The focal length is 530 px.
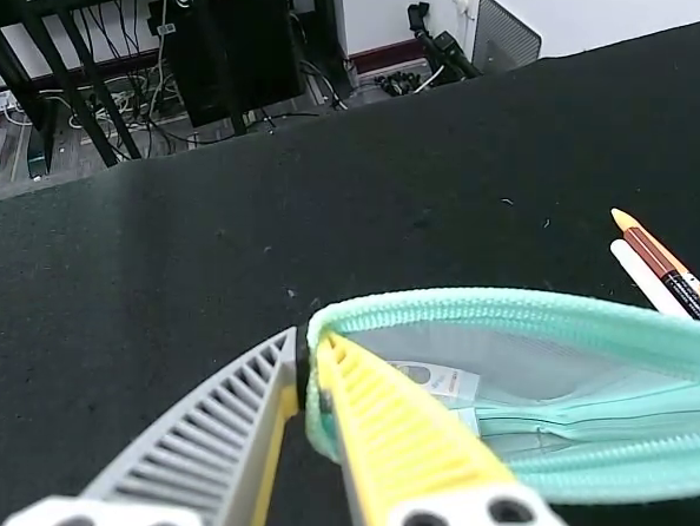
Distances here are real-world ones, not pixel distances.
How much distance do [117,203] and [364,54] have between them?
59.86 inches

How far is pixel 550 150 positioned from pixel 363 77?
58.69 inches

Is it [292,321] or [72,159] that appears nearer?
[292,321]

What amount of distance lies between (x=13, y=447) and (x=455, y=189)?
0.310 metres

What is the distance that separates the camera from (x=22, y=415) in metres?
0.306

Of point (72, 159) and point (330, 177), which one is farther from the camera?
point (72, 159)

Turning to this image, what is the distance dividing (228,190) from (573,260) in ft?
0.763

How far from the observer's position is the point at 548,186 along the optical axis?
0.361 m

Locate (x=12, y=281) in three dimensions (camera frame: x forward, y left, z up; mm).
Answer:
(350, 223, -12)

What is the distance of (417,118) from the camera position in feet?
1.313

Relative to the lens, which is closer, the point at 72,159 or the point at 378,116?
the point at 378,116

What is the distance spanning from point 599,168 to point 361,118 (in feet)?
0.556

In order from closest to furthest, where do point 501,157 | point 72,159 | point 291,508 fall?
point 291,508
point 501,157
point 72,159

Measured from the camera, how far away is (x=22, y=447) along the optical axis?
0.298 metres

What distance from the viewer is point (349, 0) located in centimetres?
159.1

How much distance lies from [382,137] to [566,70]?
0.155 metres

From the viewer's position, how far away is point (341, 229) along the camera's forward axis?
1.162 feet

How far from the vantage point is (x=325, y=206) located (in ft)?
1.193

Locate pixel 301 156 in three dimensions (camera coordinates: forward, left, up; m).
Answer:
(0.389, 0.036, 0.078)

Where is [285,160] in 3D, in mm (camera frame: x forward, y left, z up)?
(387, 47, 74)

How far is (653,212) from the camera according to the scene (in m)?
0.349

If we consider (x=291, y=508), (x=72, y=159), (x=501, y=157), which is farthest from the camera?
(x=72, y=159)

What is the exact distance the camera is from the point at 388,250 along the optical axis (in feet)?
1.132
